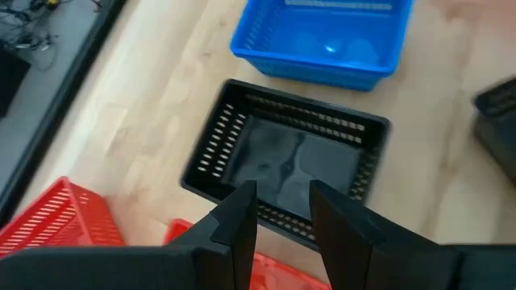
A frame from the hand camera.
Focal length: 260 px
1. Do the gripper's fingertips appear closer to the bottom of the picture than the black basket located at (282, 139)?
yes
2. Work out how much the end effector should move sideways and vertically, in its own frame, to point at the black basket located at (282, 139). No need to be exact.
right 0.01 meters, then down 0.03 meters
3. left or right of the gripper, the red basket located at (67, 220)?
left
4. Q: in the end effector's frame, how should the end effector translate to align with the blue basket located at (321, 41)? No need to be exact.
right 0.06 meters, then up 0.07 meters
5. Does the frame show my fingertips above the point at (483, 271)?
yes
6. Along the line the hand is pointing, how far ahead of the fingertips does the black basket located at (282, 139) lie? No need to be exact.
0.17 meters
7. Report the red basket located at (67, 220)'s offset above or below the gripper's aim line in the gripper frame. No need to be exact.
down 0.15 meters
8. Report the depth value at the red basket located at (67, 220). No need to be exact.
0.34 meters
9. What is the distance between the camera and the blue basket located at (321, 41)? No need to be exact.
0.30 meters
